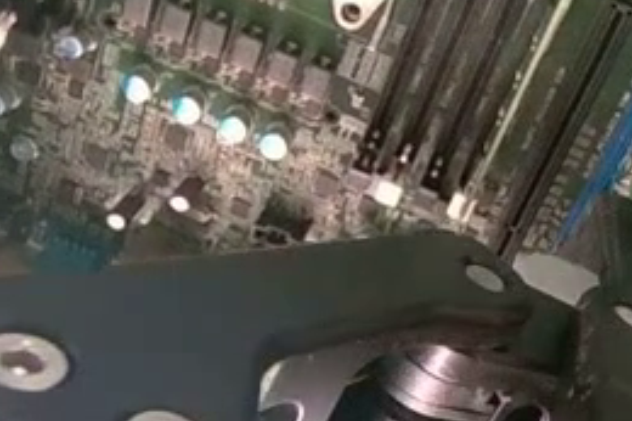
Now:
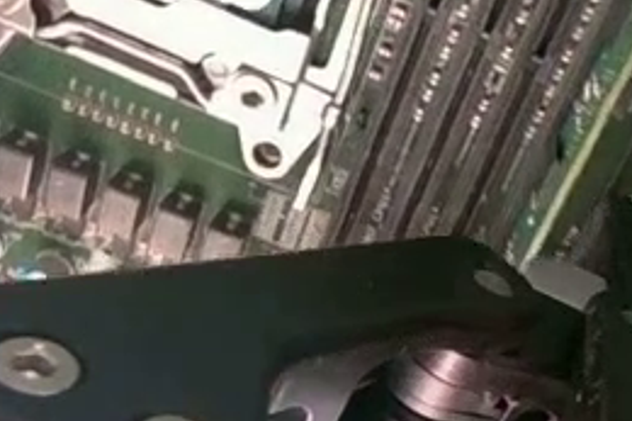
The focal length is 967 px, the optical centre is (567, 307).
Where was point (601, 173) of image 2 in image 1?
[578, 27]
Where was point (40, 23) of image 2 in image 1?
out of view
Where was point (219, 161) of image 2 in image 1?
[317, 18]
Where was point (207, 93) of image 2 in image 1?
out of view
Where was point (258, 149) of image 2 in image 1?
[345, 8]
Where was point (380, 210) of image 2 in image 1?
[427, 54]
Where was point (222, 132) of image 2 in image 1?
out of view
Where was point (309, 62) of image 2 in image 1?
out of view
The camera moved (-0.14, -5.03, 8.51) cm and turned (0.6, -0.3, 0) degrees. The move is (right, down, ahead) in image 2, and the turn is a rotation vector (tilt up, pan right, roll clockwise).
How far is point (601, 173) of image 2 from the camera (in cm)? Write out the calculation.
In image 1: (578, 27)
Lens distortion: small
Without the rotation = (578, 27) rotated by (-0.6, 0.3, 0) degrees = (583, 38)
Disparity in y = 38 - 173 = -135 px
Pixels from centre = 38 - 307 = -269 px
Depth = (focal length * move down - pixels from centre * move ahead) / disparity = (967 * (-5.03) - (-269) * 8.51) / (-135) = (-4864.01 - (-2289.19)) / (-135) = -2574.82 / (-135) = 19.1 cm
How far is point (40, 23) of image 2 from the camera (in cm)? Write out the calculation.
In image 1: out of view, so can't triangulate
Depth ≈ 17.1 cm
